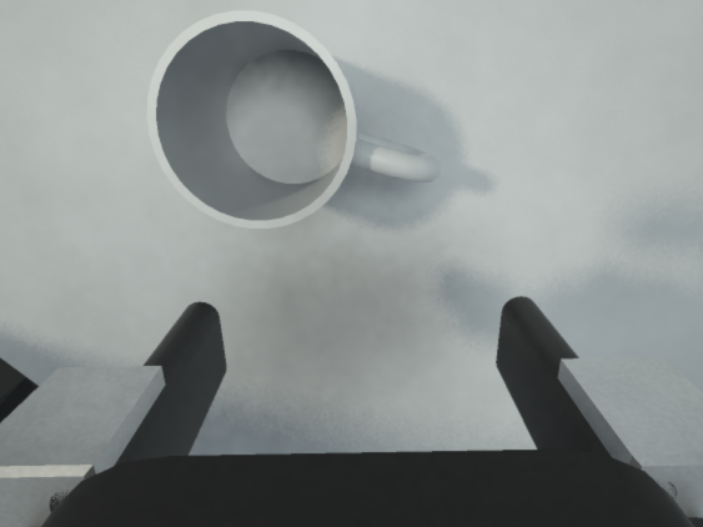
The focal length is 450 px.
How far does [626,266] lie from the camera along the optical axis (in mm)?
246

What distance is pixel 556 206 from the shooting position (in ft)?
0.774

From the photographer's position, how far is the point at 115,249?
0.253m

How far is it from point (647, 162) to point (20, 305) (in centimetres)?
35.6

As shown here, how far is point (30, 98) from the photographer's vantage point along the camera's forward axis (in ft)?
0.747

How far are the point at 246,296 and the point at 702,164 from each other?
252 mm

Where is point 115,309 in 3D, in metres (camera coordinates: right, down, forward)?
(-0.138, 0.027, 0.266)

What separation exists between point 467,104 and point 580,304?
0.130 meters

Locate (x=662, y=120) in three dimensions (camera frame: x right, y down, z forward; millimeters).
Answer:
(155, -71, 219)

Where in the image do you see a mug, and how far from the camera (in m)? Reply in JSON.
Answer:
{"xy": [262, 123], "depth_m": 0.223}

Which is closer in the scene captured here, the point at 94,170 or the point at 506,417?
the point at 94,170

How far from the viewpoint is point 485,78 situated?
0.216m

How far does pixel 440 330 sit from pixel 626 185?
12.6 centimetres

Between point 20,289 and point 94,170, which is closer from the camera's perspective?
point 94,170

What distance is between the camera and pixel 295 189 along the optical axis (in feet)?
0.713

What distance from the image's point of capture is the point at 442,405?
280 millimetres

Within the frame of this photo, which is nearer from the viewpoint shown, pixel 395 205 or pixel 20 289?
pixel 395 205

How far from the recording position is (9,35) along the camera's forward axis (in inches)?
8.59
